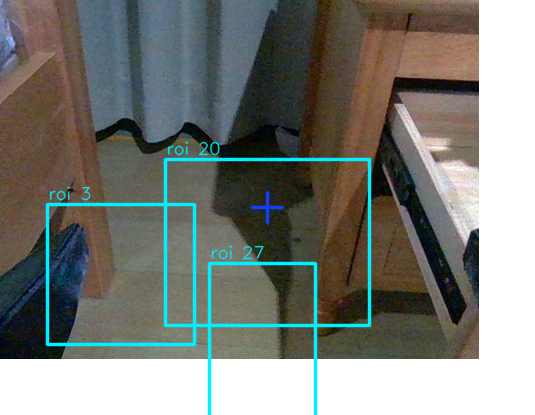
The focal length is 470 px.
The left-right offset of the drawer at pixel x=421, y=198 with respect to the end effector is 13.9 centimetres right.
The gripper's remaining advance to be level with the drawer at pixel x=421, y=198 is 21.8 centimetres.
